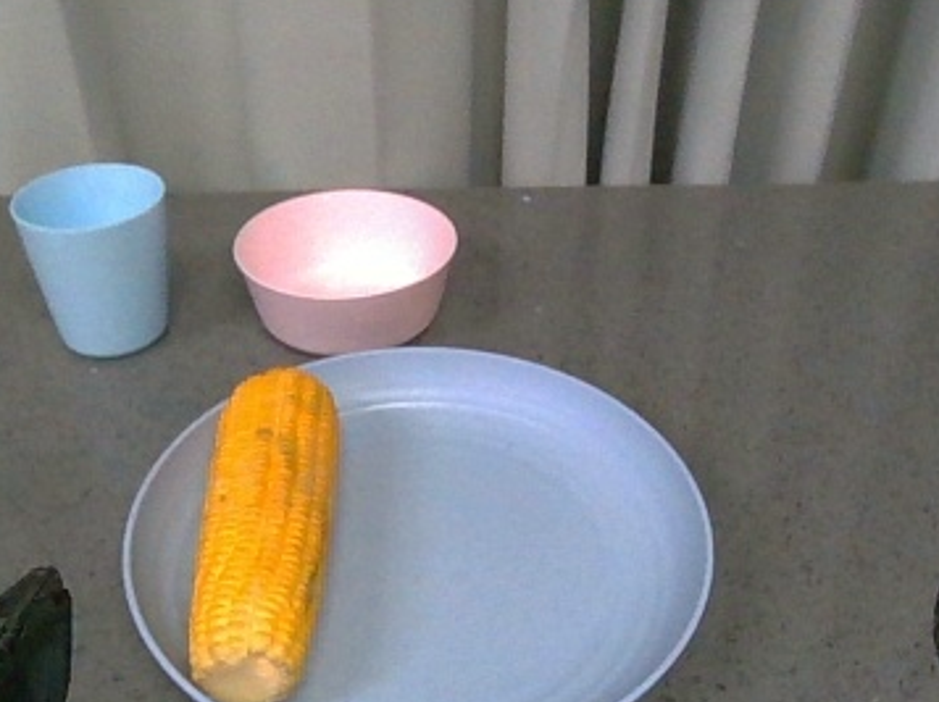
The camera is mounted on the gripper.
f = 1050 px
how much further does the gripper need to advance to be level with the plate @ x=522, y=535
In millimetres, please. 260
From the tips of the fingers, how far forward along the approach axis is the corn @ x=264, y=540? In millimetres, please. 211
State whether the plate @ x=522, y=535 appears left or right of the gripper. right
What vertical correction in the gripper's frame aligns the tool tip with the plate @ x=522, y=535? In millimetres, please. down 209
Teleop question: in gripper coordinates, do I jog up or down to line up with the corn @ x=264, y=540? down
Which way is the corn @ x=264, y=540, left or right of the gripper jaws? left
